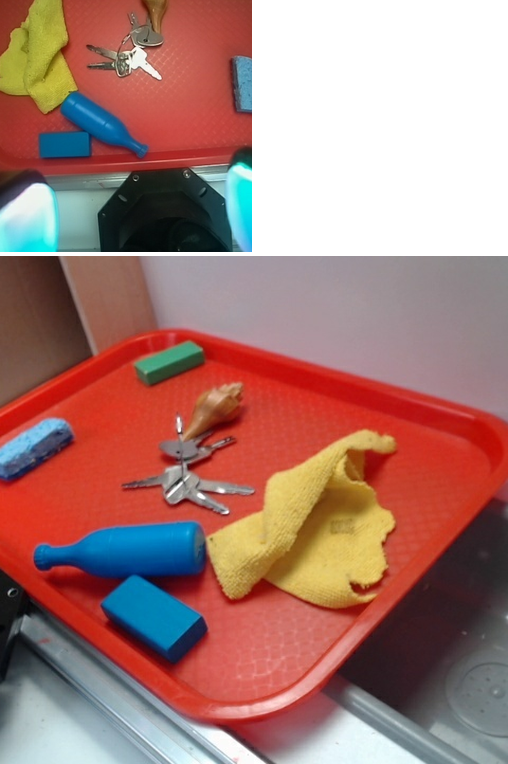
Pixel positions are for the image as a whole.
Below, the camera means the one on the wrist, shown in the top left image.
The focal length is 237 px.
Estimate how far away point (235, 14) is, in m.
0.336
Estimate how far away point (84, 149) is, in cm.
29.6
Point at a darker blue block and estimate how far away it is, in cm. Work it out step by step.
Location: (64, 144)
Edges: (40, 145), (90, 143)
Span in pixels = sqrt((90 - 40)^2 + (145 - 143)^2) = 50 px
Real span: about 6.5 cm
Depth = focal length * real span / span in pixels = 237 * 6.5 / 50 = 30.8 cm
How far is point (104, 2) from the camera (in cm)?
33.4
